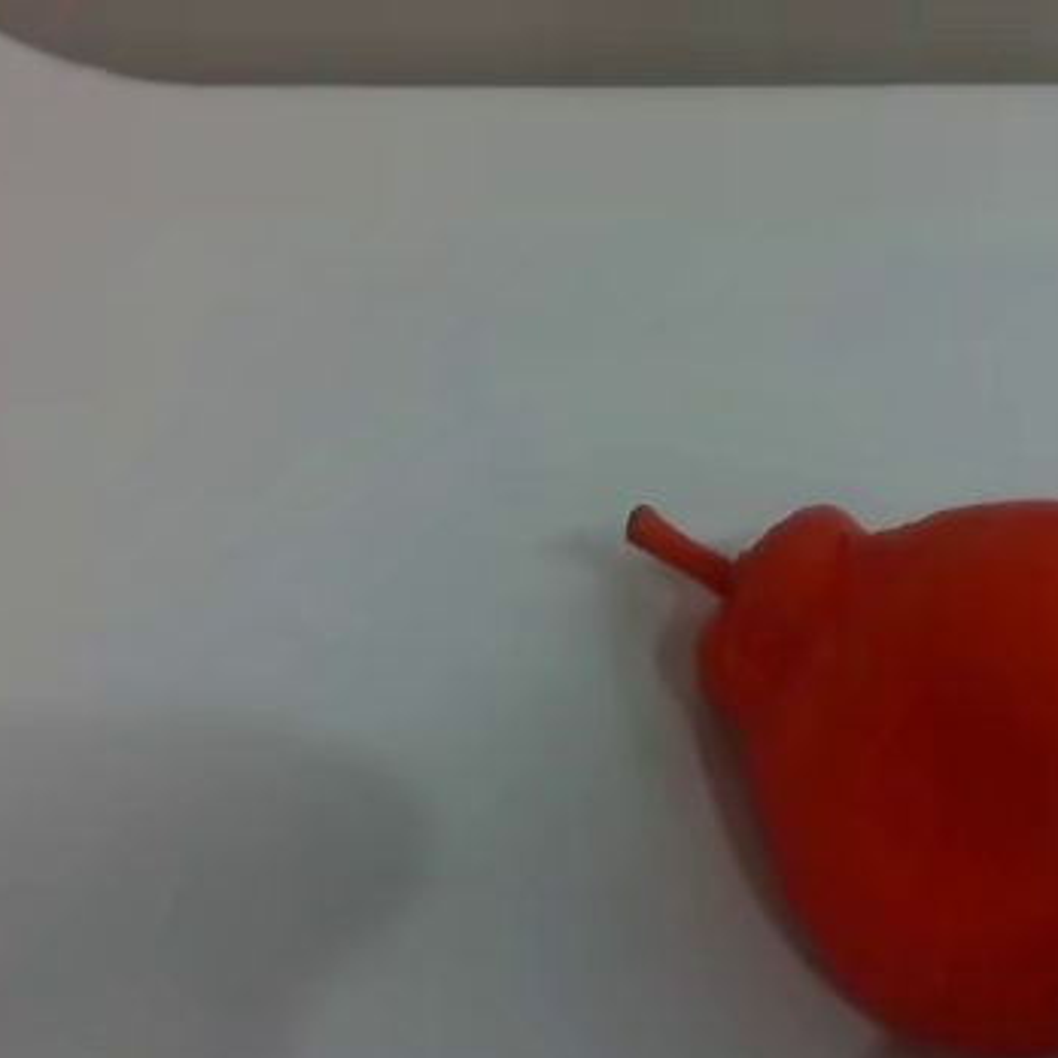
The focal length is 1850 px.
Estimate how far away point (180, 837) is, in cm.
24.5
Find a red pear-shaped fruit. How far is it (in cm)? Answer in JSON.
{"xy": [1032, 728], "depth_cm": 23.7}
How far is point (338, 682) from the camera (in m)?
0.26
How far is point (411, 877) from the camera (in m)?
0.25
